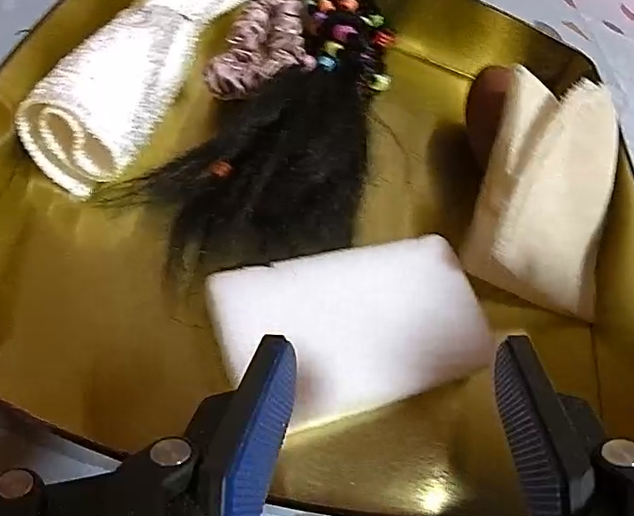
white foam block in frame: yes
